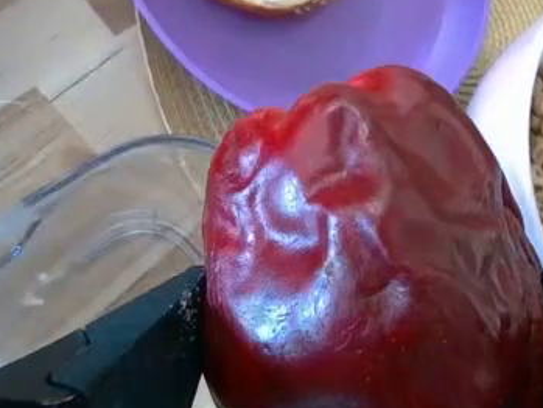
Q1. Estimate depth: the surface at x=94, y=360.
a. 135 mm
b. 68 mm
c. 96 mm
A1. b. 68 mm

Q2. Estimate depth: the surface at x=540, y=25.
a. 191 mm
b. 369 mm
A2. a. 191 mm

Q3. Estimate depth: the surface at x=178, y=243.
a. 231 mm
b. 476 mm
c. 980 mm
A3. a. 231 mm

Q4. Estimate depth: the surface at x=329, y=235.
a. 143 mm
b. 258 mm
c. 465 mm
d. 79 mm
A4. d. 79 mm

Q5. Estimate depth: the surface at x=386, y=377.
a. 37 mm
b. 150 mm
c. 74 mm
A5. c. 74 mm

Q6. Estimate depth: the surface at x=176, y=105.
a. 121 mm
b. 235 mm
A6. b. 235 mm

